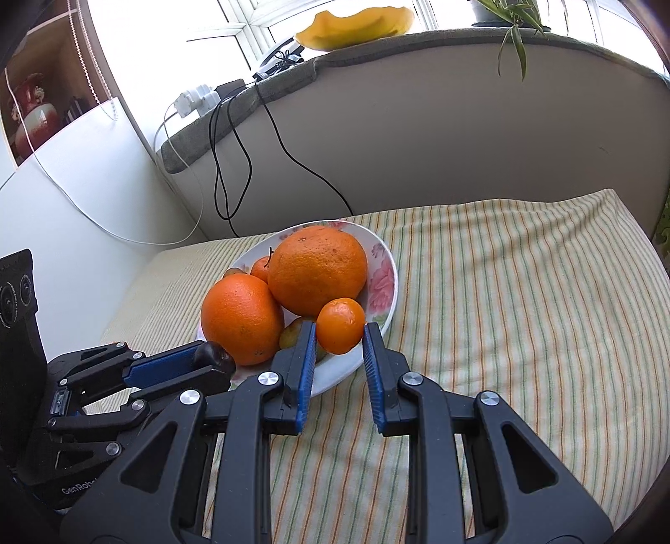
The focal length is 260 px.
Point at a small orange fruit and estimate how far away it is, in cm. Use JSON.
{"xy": [340, 322], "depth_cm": 11.5}
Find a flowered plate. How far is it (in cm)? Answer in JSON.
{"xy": [377, 297], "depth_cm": 17.6}
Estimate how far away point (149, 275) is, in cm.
41.6
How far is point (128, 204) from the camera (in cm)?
42.7
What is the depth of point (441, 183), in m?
0.379
